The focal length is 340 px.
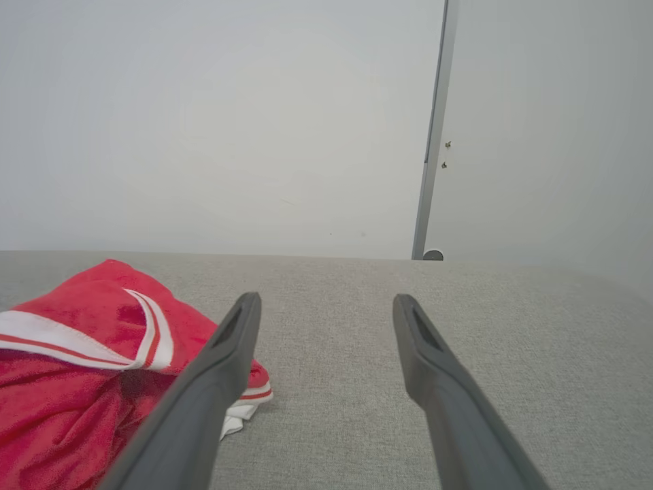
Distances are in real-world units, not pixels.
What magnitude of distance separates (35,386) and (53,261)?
1.253 feet

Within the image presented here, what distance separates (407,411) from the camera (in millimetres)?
239

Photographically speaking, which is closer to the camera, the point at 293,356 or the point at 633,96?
the point at 293,356

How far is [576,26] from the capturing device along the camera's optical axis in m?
0.536

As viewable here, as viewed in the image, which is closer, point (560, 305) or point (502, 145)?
point (560, 305)

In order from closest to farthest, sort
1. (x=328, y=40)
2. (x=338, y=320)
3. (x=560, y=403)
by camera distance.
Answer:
1. (x=560, y=403)
2. (x=338, y=320)
3. (x=328, y=40)

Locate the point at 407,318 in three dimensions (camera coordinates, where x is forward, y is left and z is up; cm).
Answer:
(9.3, -2.2, -2.0)

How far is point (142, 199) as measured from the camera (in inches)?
25.19

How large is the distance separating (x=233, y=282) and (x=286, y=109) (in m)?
0.325

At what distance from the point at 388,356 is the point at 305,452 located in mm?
104

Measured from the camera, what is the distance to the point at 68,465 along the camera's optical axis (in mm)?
153

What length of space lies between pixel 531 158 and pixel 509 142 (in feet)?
0.178

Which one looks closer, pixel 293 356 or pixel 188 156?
pixel 293 356

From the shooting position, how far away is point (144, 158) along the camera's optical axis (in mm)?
605

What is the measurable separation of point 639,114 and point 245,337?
0.804m

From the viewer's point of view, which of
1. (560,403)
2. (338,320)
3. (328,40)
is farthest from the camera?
(328,40)

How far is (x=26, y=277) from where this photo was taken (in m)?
0.416

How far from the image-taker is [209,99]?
56.2cm

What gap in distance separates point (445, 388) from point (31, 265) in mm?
577

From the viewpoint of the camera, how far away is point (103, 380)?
0.175m

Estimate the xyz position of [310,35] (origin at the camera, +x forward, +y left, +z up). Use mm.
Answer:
(519, 25, 324)

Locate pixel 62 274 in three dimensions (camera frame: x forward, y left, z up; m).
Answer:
(0.418, 0.334, -0.038)

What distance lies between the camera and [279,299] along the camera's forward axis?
1.169 feet
